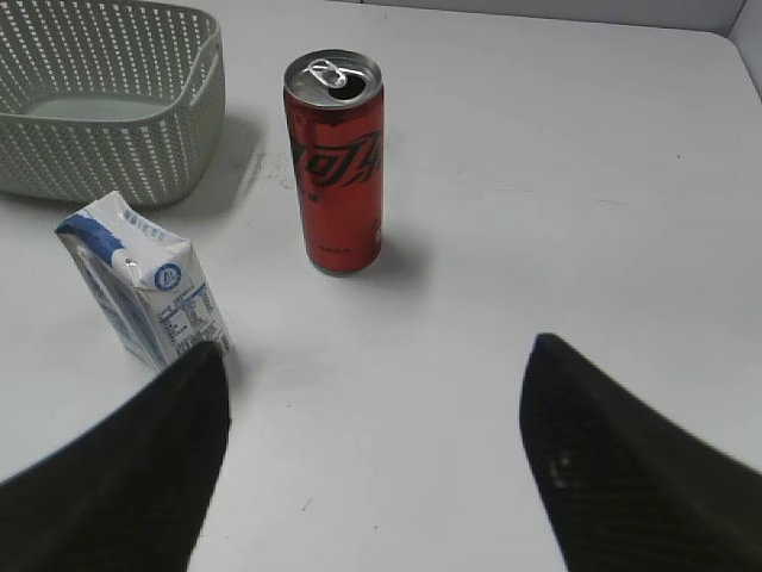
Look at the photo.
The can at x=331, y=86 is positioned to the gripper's left.
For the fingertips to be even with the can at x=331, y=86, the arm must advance 21.5 cm.
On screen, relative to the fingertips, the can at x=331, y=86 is higher.
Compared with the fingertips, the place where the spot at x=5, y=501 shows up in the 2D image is lower.
